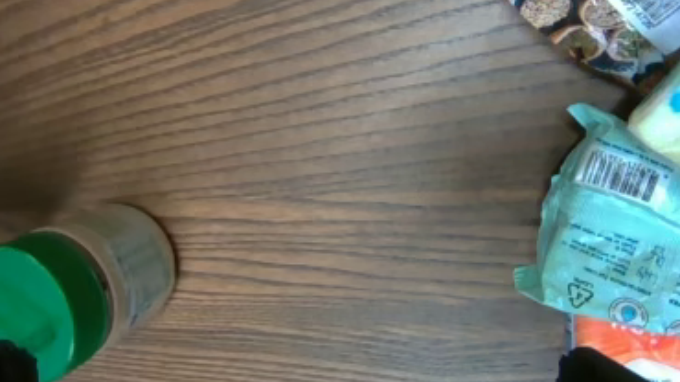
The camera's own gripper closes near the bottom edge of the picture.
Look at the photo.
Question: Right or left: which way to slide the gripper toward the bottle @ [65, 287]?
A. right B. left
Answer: B

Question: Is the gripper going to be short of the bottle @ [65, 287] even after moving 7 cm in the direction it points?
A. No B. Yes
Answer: B

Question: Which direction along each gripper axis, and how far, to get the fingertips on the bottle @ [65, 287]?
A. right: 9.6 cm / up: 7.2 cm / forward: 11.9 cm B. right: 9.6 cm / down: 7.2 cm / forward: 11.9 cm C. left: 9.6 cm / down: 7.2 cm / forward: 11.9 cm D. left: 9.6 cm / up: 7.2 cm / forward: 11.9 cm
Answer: C

